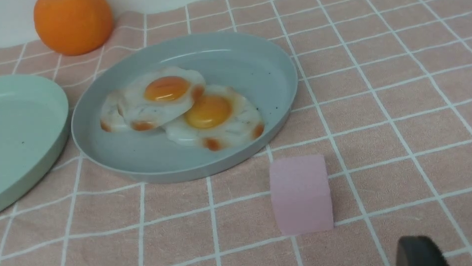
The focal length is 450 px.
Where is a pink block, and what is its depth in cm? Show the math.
Position in the image: (300, 188)
Edge pixels: (295, 157), (306, 232)
Size in pixels = √((306 − 295)² + (232 − 157)²) = 76 px
Physical size ≈ 4.7 cm
Depth = focal length × physical size ÷ size in pixels = 450 × 4.7 ÷ 76 = 27.8 cm
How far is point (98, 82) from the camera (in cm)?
40.1
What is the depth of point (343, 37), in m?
0.435
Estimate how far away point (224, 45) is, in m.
0.436
